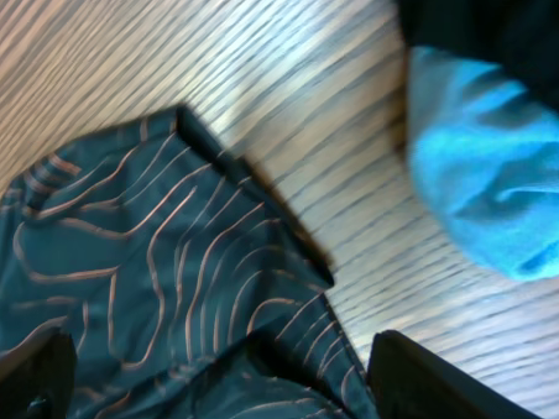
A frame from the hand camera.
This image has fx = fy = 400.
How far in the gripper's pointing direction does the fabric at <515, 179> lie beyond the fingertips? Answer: 2.1 inches
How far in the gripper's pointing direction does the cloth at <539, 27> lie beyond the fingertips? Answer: 1.9 inches
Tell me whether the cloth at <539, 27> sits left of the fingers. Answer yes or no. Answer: No
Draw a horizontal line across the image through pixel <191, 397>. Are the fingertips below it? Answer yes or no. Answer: No
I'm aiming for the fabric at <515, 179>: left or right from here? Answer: Right
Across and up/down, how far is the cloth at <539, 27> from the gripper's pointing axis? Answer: Right 3.4 inches; up 2.7 inches
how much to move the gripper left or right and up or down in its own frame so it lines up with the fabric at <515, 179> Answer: Right 3.9 inches; up 0.9 inches
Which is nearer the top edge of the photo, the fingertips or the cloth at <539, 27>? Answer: The cloth at <539, 27>
